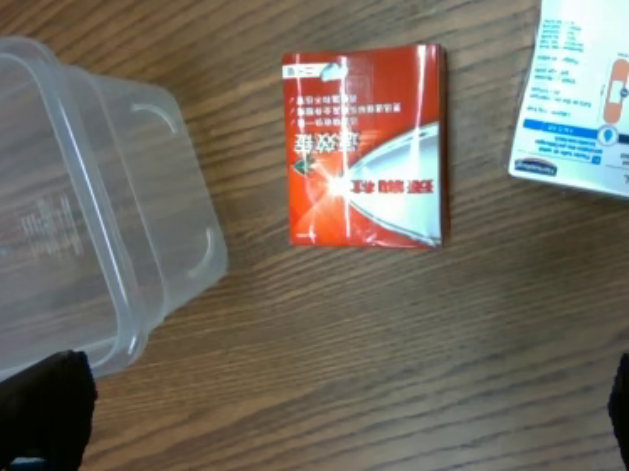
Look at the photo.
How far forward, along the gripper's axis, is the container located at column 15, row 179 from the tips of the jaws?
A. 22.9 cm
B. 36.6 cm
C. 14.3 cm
A
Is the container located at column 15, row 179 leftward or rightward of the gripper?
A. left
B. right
A
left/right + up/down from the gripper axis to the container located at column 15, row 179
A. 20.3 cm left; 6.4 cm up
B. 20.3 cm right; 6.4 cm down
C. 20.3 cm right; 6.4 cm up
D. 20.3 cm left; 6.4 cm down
D
